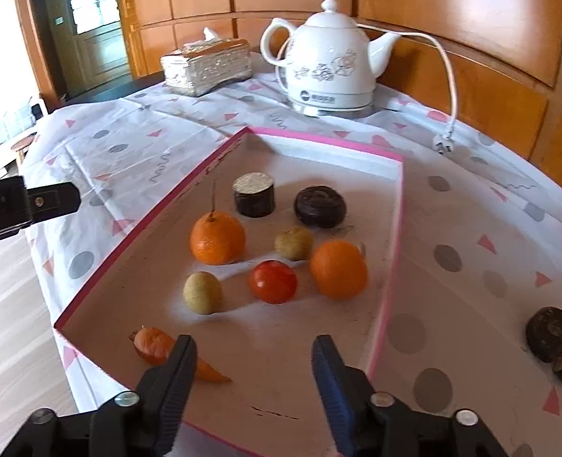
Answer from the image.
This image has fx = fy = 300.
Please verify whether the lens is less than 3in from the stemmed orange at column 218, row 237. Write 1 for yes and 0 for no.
0
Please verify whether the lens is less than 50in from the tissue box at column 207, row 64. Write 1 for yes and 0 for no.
1
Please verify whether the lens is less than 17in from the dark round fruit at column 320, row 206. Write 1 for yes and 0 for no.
1
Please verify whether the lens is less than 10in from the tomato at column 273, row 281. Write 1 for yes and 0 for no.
1
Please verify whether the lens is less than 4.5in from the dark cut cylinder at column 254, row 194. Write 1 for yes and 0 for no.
0
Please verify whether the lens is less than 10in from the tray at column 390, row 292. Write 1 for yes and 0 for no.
1
